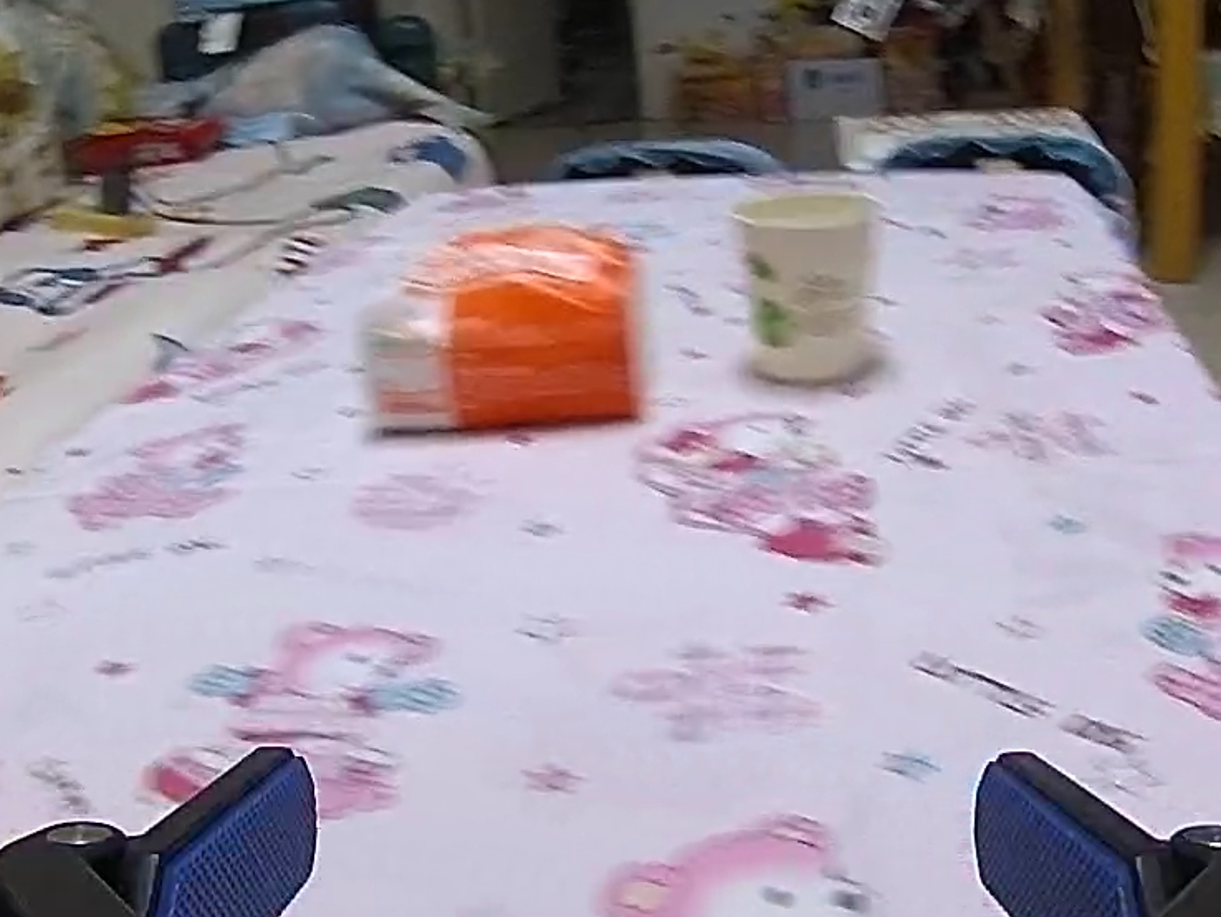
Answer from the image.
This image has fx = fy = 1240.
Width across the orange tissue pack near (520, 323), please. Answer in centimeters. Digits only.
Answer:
11.8
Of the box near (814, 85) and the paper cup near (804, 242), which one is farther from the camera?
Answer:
box
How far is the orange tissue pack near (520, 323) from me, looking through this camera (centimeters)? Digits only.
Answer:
50.5
